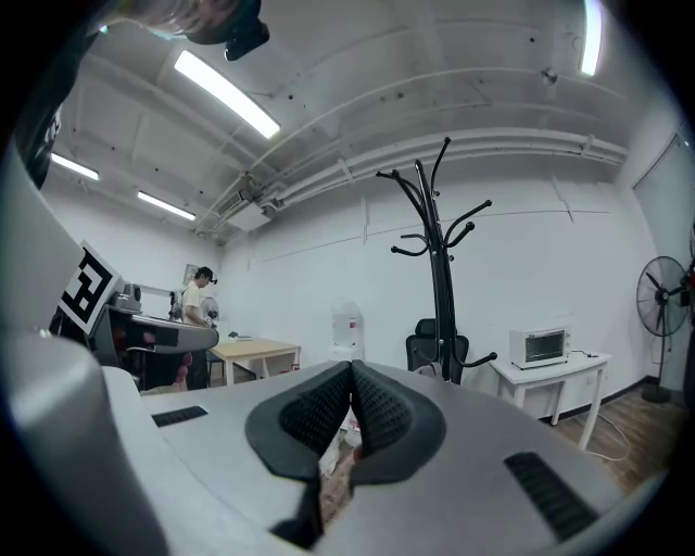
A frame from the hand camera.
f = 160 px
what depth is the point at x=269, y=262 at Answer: ~2.90 m
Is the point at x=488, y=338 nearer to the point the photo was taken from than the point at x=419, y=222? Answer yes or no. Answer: yes
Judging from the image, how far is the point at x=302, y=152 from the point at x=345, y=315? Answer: ~2.67 m
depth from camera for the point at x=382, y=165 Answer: ~1.64 m
